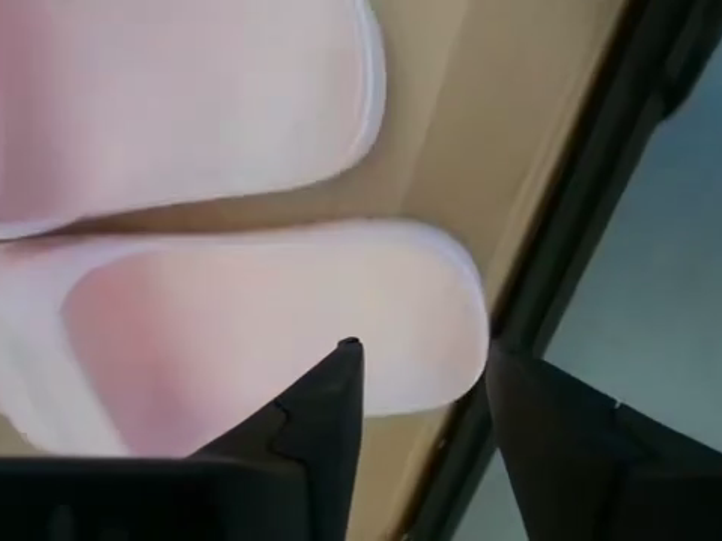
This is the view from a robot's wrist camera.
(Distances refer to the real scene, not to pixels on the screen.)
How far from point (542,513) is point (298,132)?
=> 13.6 centimeters
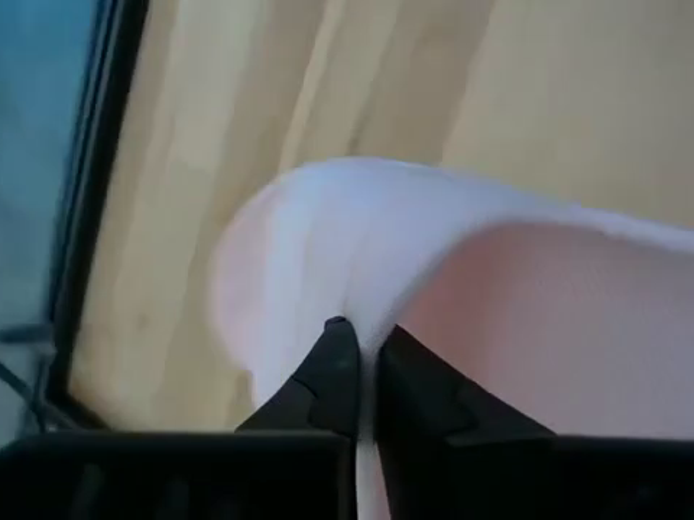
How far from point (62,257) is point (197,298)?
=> 12.6 centimeters
